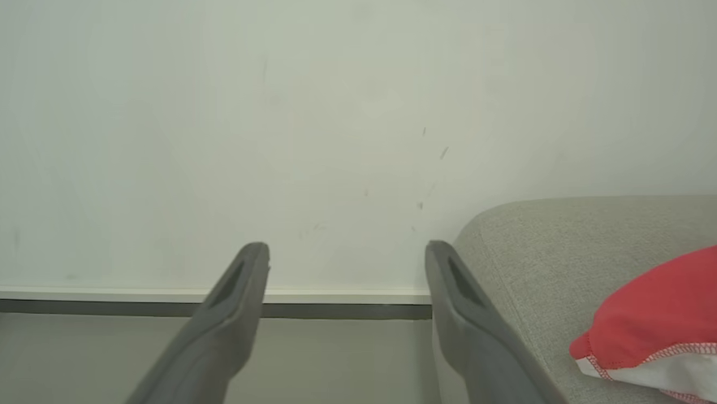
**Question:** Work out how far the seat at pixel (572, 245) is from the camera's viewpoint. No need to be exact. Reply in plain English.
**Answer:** The seat at pixel (572, 245) sits about 40 centimeters away.

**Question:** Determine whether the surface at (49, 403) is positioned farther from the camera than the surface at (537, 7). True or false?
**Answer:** True.

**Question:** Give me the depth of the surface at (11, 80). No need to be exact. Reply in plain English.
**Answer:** Somewhere near 64 centimeters.

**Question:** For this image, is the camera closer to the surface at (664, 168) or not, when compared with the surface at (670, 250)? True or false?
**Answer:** False.

